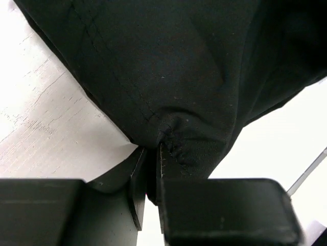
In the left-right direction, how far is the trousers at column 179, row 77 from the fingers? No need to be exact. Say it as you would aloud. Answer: eighteen millimetres right
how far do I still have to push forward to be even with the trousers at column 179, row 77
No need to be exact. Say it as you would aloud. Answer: twenty-eight millimetres
